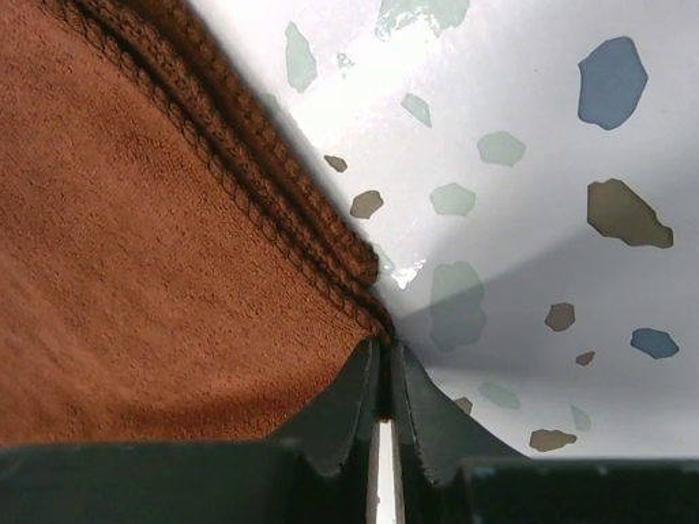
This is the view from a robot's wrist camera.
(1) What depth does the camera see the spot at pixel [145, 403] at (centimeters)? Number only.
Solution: 21.1
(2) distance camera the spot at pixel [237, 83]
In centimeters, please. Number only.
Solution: 13.3
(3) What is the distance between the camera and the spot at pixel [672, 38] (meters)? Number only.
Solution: 0.088
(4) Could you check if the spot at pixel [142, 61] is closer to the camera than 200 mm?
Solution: yes
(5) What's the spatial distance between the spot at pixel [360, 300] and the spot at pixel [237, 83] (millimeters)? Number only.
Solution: 62
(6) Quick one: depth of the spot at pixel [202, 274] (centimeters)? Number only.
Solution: 16.3
